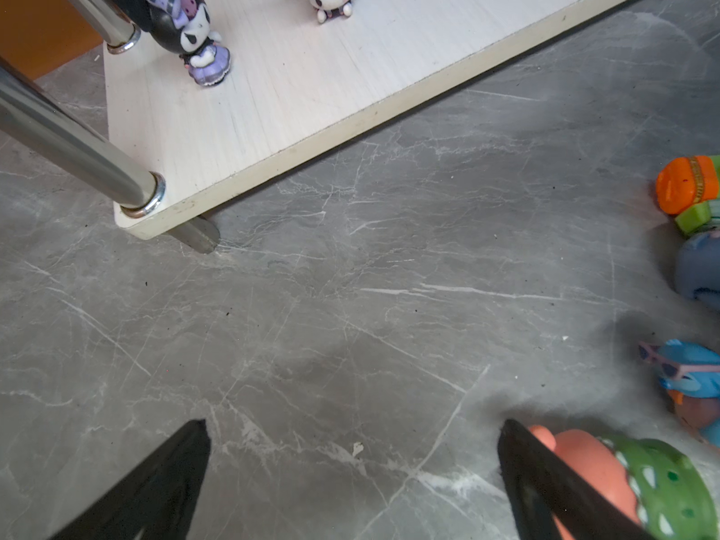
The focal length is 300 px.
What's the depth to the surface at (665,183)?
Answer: 185mm.
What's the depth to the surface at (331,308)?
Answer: 210mm.
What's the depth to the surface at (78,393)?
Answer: 223mm.
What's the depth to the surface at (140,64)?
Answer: 230mm.
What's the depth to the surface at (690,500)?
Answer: 122mm.
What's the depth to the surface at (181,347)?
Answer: 221mm.
